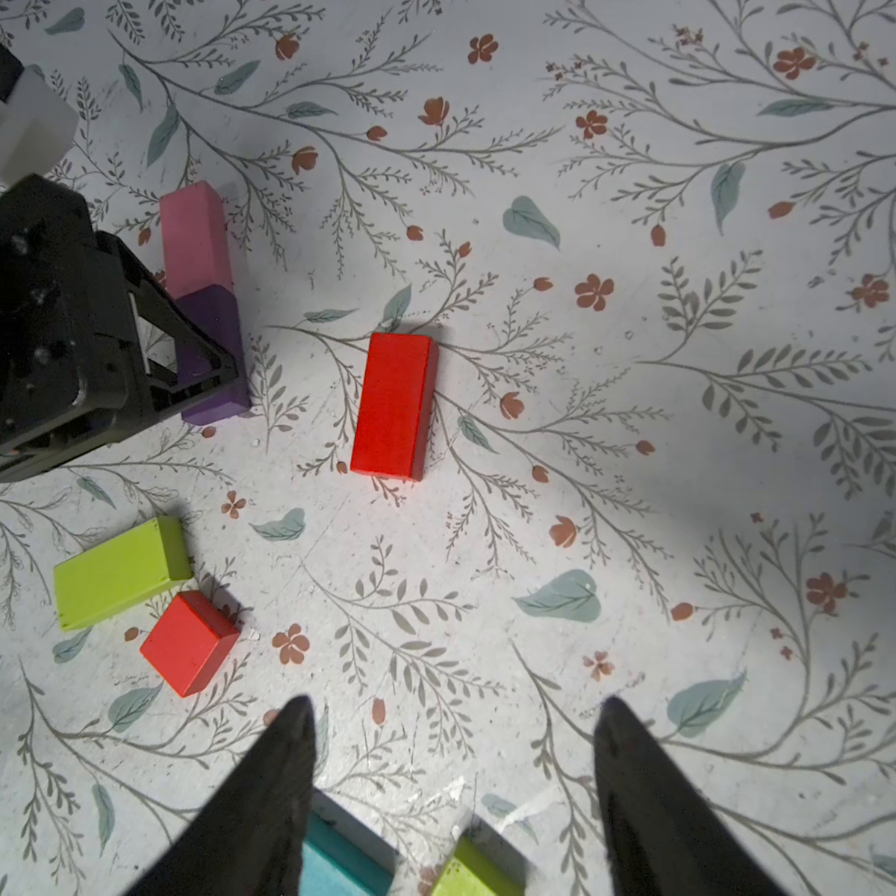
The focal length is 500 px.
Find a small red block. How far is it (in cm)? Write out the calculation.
Position in the image: (185, 648)
Opposite edges: (158, 621), (220, 665)
Size in the image = sqrt((220 - 158)**2 + (665 - 621)**2) = 76 px
Real size ~ 3.3 cm
Depth = focal length * real size / size in the image = 500 * 3.3 / 76 = 21.7 cm
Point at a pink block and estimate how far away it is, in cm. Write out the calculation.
Position in the image: (195, 225)
Opposite edges: (163, 243), (226, 235)
Size in the image = sqrt((226 - 163)**2 + (243 - 235)**2) = 64 px
Real size ~ 3.2 cm
Depth = focal length * real size / size in the image = 500 * 3.2 / 64 = 25.0 cm
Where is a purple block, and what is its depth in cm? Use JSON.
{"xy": [210, 306], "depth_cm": 25.0}
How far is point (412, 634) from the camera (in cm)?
21.5
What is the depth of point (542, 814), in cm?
19.2
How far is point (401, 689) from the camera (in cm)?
21.2
